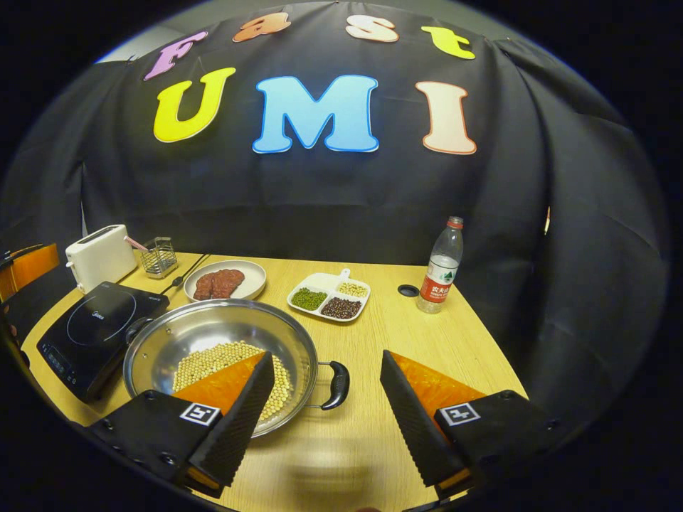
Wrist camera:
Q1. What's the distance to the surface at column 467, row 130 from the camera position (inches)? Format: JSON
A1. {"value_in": 20.7}

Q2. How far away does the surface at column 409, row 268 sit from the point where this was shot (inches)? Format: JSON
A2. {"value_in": 27.3}

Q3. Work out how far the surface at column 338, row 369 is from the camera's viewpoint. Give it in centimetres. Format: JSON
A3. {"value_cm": 24.5}

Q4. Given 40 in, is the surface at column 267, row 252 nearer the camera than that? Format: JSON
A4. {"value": true}

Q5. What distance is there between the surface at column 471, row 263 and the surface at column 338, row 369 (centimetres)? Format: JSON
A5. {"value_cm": 63.1}

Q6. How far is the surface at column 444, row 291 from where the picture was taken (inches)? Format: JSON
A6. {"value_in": 17.3}

